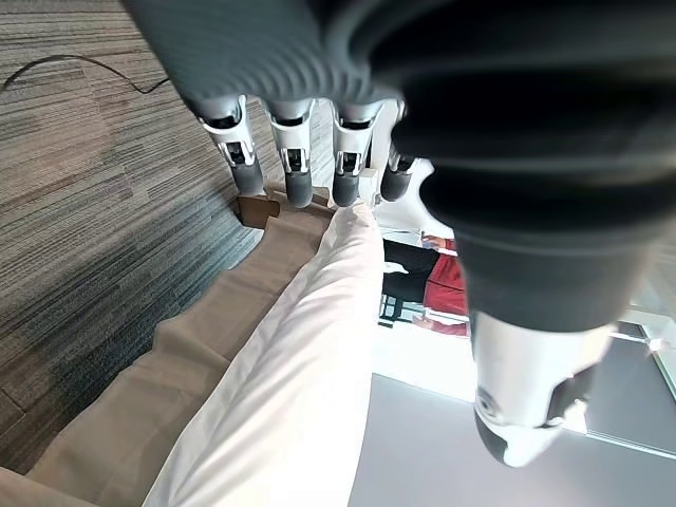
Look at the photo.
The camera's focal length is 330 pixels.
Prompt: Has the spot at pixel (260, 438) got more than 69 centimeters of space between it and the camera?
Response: nope

